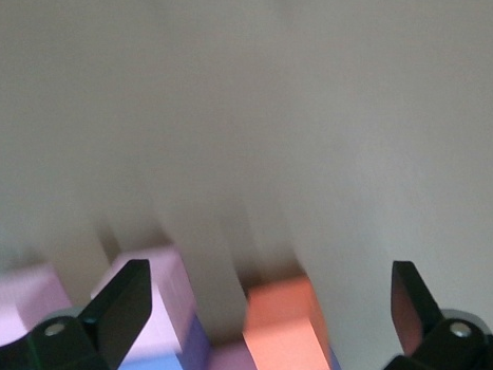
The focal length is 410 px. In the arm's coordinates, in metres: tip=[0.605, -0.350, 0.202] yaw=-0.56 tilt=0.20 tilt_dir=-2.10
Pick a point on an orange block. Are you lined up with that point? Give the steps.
Orange block: at (285, 326)
Going straight down, the gripper lands at: (283, 135)
Offset right in the picture ≈ -0.001 m
Offset up in the picture ≈ -0.151 m
Picture right, in the arm's axes = (cos(yaw), sin(yaw)) = (cos(-0.56), sin(-0.56)) = (0.847, -0.531)
Picture up, in the arm's axes = (-sin(yaw), cos(yaw)) = (0.531, 0.847)
Move = offset right × picture right + offset up × picture up = -0.001 × (0.847, -0.531) + (-0.151) × (0.531, 0.847) = (-0.081, -0.127) m
New position = tip + move = (0.605, -0.350) + (-0.081, -0.127) = (0.524, -0.477) m
Length of the move = √((-0.081)² + (-0.127)²) = 0.151 m
Lined up (within 0.02 m)? 0.151 ≥ 0.02, so no
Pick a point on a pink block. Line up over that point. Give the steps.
Pink block: at (163, 335)
Going straight down, the gripper lands at: (283, 135)
Offset right in the picture ≈ -0.108 m
Offset up in the picture ≈ -0.161 m
Picture right, in the arm's axes = (cos(yaw), sin(yaw)) = (cos(-0.56), sin(-0.56)) = (0.847, -0.531)
Picture up, in the arm's axes = (-sin(yaw), cos(yaw)) = (0.531, 0.847)
Move = offset right × picture right + offset up × picture up = -0.108 × (0.847, -0.531) + (-0.161) × (0.531, 0.847) = (-0.177, -0.079) m
New position = tip + move = (0.605, -0.350) + (-0.177, -0.079) = (0.428, -0.429) m
Length of the move = √((-0.177)² + (-0.079)²) = 0.194 m
Lined up to begin with (within 0.02 m)? 0.194 ≥ 0.02, so no
